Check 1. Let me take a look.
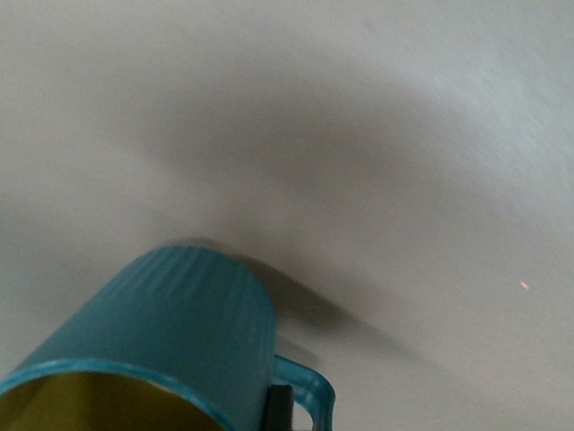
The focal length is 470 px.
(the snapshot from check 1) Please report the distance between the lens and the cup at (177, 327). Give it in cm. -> 13.5 cm or so.
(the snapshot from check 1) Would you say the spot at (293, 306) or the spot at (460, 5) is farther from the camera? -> It's the spot at (293, 306).
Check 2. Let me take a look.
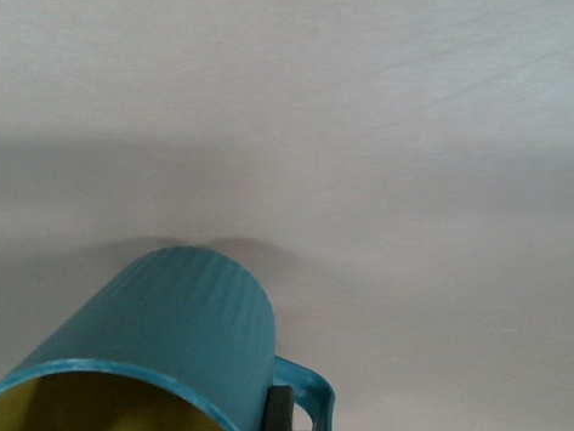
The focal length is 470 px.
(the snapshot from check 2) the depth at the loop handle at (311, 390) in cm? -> It's 19.0 cm away.
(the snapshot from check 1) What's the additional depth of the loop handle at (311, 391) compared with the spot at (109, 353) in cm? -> 7.3 cm farther.
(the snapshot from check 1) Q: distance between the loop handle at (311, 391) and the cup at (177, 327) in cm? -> About 7.9 cm.
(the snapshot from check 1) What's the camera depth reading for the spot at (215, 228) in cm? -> It's roughly 19.8 cm from the lens.
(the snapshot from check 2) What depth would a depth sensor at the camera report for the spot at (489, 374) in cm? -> About 25.0 cm from the camera.
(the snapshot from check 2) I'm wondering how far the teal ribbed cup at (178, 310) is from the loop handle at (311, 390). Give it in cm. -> About 7.6 cm, straight-line.
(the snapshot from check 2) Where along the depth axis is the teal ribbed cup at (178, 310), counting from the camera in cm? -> Its depth is about 14.4 cm.
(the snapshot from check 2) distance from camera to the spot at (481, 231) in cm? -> Close to 23.2 cm.
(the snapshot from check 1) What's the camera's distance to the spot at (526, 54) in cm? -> The camera is 16.2 cm from the spot at (526, 54).
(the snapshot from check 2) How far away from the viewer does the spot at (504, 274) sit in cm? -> Roughly 23.7 cm.
